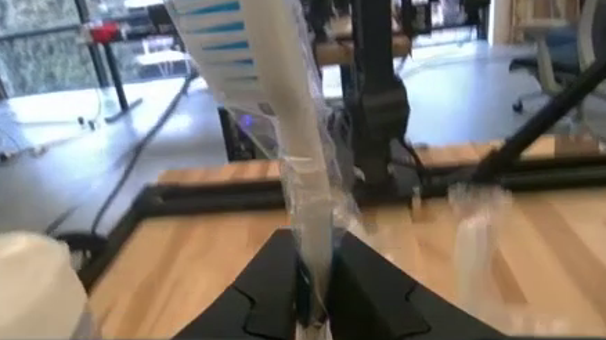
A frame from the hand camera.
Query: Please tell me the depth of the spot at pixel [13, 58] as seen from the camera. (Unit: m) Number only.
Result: 4.646
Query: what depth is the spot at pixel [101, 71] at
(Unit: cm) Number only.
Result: 451.9
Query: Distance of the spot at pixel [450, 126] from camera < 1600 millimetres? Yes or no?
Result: No.
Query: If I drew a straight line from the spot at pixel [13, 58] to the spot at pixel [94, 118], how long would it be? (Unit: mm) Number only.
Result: 1501
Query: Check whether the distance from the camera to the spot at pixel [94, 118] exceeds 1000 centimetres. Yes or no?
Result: No.
